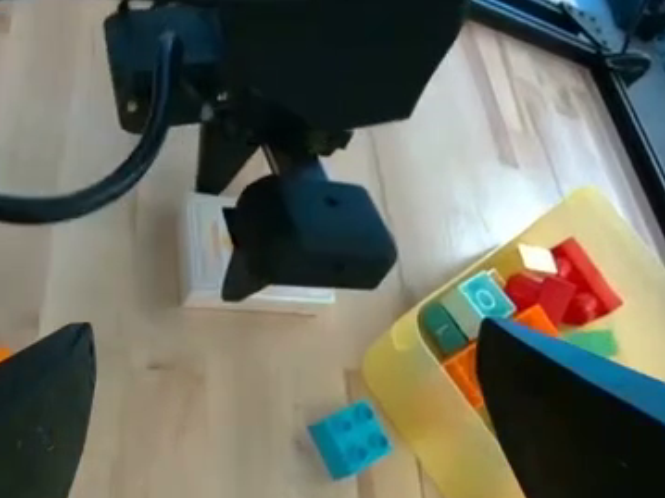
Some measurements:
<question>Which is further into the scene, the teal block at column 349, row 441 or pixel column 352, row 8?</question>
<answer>The teal block at column 349, row 441</answer>
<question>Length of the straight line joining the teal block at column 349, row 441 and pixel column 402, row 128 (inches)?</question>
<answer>Approx. 11.4in</answer>
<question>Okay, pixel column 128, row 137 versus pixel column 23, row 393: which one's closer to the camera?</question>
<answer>Pixel column 23, row 393</answer>
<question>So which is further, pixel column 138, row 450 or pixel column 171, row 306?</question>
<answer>Pixel column 171, row 306</answer>
